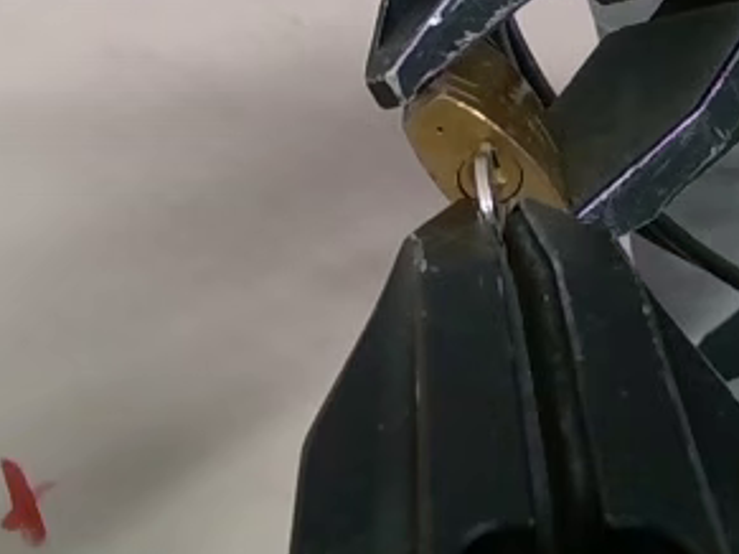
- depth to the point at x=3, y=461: 17.4 cm
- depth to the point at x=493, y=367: 6.9 cm
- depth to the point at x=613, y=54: 13.6 cm
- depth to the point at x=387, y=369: 7.2 cm
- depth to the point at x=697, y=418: 6.6 cm
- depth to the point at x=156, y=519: 18.4 cm
